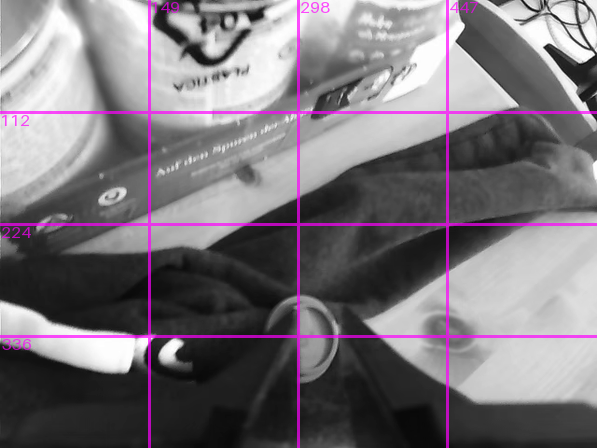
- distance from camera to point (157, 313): 16.3 centimeters
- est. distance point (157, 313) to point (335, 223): 8.6 centimeters
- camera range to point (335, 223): 19.7 centimeters
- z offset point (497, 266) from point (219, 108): 7.8 centimeters
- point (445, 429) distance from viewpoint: 5.3 centimeters
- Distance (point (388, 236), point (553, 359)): 12.7 centimeters
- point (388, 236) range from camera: 21.0 centimeters
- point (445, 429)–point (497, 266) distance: 22.6 centimeters
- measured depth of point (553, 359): 24.2 centimeters
